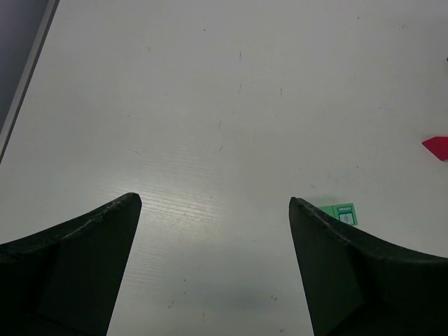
<question>With the red block at (436, 145) as the goal, is the required motion of the green block at (344, 213) to the left or to the right in the image?</question>
<answer>Right</answer>
<question>With respect to the image's vertical axis, is the green block at (344, 213) displaced down or up from the red block at (436, 145)?</question>
<answer>Down</answer>
